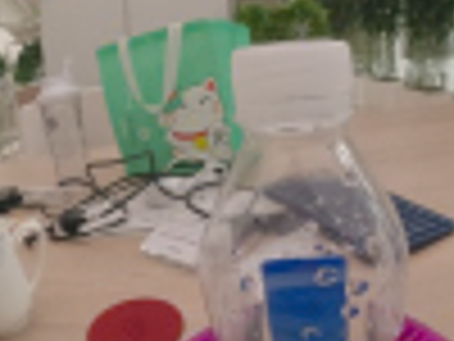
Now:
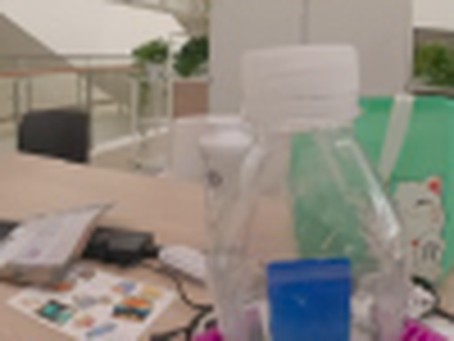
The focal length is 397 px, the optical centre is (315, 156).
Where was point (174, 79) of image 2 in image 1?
[16, 89]
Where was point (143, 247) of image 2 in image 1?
[11, 196]
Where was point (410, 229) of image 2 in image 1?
[200, 122]
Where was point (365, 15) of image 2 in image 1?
out of view
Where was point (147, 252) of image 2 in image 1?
[15, 198]
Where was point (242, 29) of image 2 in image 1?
[70, 25]
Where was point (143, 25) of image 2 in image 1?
out of view
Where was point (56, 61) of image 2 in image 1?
out of view
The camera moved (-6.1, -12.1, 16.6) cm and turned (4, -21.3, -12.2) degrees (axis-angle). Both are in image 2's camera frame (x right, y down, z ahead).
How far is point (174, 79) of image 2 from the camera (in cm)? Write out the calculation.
Same point in image 1: (16, 89)
Lens distortion: too large to triangulate
Estimated depth ≈ 345.3 cm
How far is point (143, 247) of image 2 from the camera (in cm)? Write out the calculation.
Same point in image 1: (11, 196)
Lens distortion: too large to triangulate
Estimated depth ≈ 56.8 cm
